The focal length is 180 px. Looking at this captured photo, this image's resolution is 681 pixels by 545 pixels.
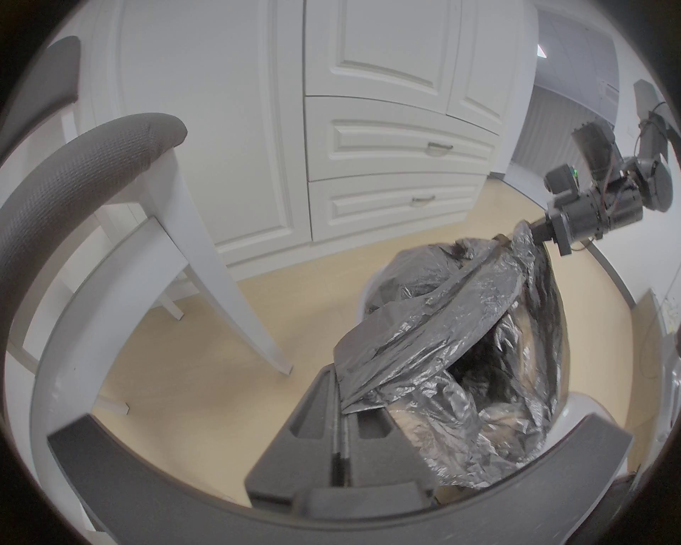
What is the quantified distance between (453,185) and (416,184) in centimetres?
20.8

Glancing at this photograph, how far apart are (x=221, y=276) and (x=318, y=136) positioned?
34.9 cm

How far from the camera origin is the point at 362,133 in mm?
354

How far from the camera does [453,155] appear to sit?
0.483 metres

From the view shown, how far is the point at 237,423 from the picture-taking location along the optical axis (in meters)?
0.281

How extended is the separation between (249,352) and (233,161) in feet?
1.375

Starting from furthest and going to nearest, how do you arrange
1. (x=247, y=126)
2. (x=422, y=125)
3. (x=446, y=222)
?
1. (x=446, y=222)
2. (x=422, y=125)
3. (x=247, y=126)

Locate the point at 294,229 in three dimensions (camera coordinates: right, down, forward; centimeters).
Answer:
(-12.1, -11.6, 47.7)

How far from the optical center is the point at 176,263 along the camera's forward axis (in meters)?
0.093

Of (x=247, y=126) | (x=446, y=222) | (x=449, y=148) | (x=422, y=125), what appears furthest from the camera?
(x=446, y=222)

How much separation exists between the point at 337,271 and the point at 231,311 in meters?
0.424

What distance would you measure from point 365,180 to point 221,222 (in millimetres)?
374

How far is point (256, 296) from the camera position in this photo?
49.8 cm

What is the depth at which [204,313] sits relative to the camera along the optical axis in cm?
44.9

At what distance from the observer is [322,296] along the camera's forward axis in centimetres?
50.8

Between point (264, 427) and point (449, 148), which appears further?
point (449, 148)

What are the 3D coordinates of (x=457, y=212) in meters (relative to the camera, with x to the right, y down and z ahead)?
(0.550, -0.283, 0.739)

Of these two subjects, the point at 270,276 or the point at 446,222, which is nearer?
the point at 270,276

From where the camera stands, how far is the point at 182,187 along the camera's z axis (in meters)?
0.083

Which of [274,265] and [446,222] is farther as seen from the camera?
[446,222]

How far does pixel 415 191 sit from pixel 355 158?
0.836ft

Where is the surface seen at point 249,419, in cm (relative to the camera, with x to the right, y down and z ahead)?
(-18.4, 30.2, 29.1)

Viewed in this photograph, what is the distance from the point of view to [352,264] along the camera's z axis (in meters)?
0.590
